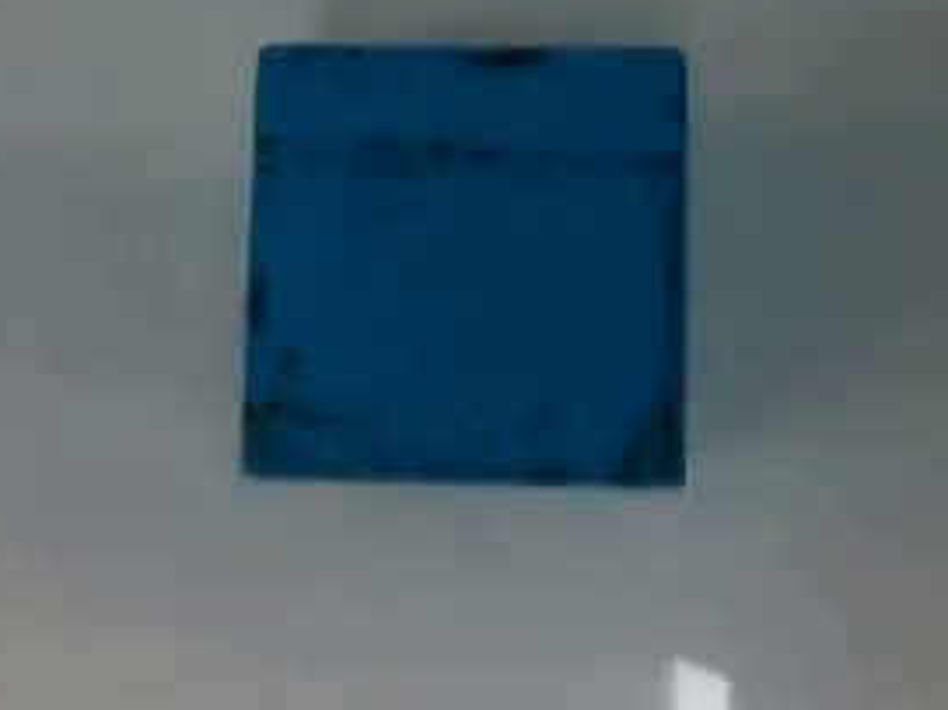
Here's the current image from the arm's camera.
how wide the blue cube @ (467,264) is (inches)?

1.9in

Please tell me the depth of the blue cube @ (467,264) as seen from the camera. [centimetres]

23.8cm

